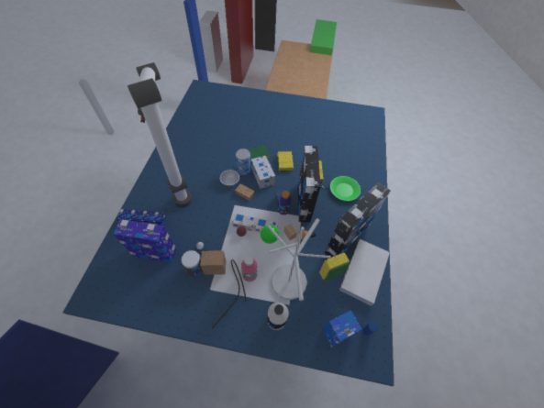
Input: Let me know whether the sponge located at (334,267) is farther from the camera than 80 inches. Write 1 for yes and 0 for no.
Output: 0
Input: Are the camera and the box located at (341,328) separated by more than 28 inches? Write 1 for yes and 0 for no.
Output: 1
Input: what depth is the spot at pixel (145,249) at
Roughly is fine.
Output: 44 inches
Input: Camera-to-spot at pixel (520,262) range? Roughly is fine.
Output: 84 inches
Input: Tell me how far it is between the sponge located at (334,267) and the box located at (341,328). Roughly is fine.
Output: 8 inches
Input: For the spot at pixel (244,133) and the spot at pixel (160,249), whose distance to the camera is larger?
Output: the spot at pixel (244,133)
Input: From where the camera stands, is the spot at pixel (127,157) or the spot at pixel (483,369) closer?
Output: the spot at pixel (483,369)
